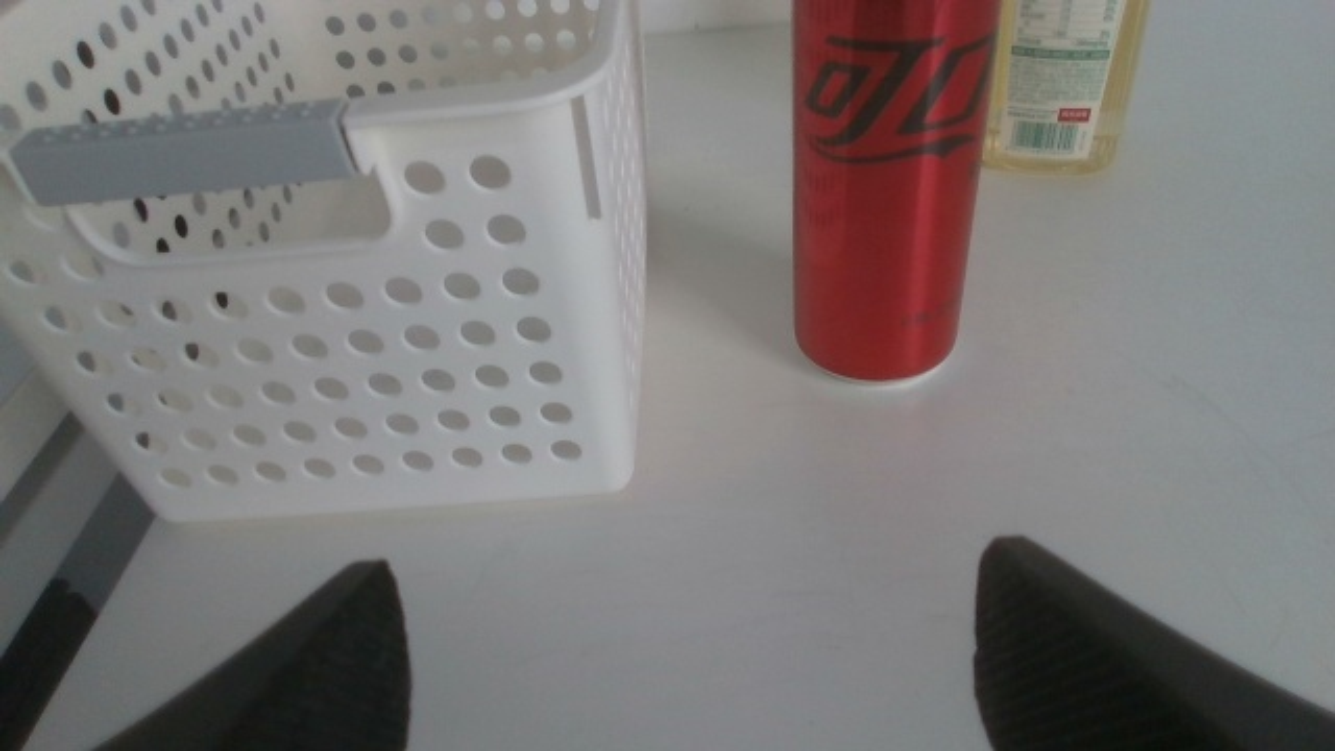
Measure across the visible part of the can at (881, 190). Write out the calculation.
Actual size ≈ 5.3 cm
Endpoints: (793, 190), (975, 190)
Apparent size = 975 - 793 = 182 px
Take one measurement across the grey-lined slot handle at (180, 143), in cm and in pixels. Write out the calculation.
Actual size ≈ 1.7 cm
Endpoints: (178, 115), (185, 192)
Apparent size = sqrt((185 - 178)^2 + (192 - 115)^2) = 77 px
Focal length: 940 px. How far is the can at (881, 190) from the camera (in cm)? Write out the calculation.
Distance = focal length * actual size / apparent size = 940 * 5.3 / 182 = 27.4 cm
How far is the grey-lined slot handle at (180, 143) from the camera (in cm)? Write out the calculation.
Distance = focal length * actual size / apparent size = 940 * 1.7 / 77 = 20.8 cm
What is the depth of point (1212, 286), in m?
0.348
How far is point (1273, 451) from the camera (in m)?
0.284
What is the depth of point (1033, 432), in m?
0.303
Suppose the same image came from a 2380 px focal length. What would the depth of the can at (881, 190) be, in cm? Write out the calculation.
Distance = focal length * actual size / apparent size = 2380 * 5.3 / 182 = 69.3 cm
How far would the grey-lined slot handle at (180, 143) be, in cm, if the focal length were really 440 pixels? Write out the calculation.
Distance = focal length * actual size / apparent size = 440 * 1.7 / 77 = 9.7 cm
